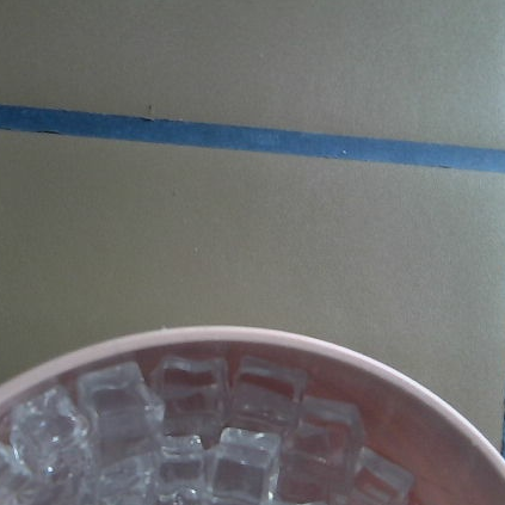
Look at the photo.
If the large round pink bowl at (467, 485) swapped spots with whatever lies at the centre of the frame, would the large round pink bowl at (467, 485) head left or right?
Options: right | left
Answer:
left
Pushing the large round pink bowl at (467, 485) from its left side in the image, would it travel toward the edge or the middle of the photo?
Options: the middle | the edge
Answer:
the edge
